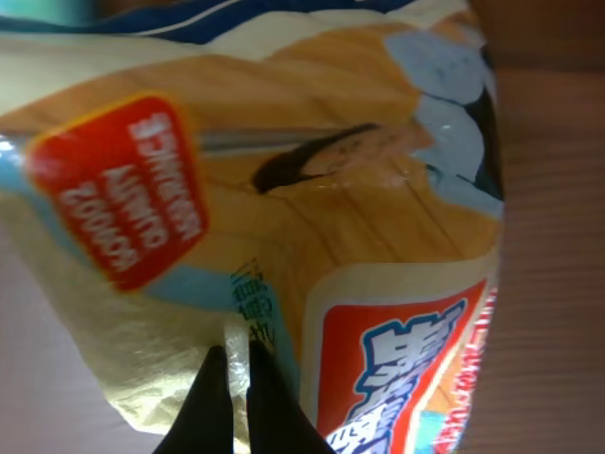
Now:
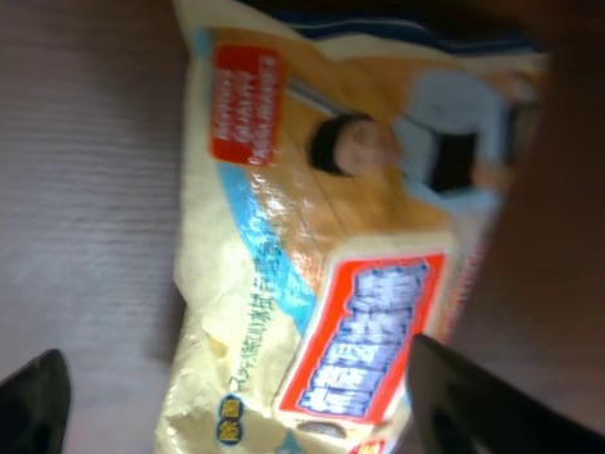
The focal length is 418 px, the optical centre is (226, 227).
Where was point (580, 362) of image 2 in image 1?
out of view
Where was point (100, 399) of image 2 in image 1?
out of view
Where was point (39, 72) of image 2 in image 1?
[29, 269]
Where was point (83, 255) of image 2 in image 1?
[99, 437]
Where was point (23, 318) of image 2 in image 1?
out of view
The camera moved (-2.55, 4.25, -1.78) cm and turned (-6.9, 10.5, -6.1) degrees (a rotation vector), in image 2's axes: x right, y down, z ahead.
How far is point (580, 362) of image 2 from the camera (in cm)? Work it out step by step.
In image 1: out of view, so can't triangulate
Estimated depth ≈ 24.4 cm
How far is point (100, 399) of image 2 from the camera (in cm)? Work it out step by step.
In image 1: out of view, so can't triangulate
Estimated depth ≈ 20.5 cm
